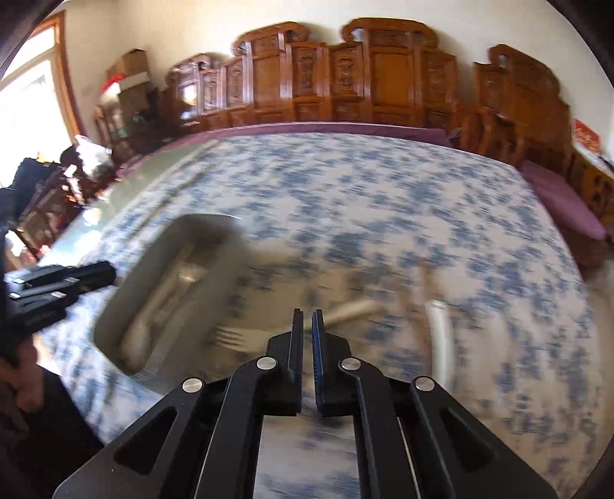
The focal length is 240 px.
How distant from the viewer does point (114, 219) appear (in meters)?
0.447

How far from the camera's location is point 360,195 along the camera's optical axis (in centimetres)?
36.3

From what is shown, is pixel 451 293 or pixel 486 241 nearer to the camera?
pixel 451 293

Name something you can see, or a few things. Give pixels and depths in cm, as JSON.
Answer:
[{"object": "cream fork", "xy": [238, 338], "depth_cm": 21.6}]

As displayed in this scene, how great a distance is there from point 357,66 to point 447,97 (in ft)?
1.621

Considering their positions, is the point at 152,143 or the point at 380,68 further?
the point at 152,143

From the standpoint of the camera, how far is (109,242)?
0.375 metres

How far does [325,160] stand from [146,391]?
503 mm

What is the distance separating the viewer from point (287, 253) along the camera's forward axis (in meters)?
0.290

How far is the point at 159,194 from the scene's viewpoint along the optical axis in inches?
19.14

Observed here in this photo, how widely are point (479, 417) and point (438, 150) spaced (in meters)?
0.593

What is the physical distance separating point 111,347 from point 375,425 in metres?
0.284

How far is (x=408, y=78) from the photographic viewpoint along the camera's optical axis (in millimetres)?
849

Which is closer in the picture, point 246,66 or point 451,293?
point 451,293

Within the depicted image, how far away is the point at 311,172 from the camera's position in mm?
439

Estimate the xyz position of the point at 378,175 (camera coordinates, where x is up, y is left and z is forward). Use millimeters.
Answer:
(156, -136, 407)

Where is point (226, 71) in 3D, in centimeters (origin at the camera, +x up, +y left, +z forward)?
(123.5, 52.3, 113.1)

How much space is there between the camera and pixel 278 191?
399mm
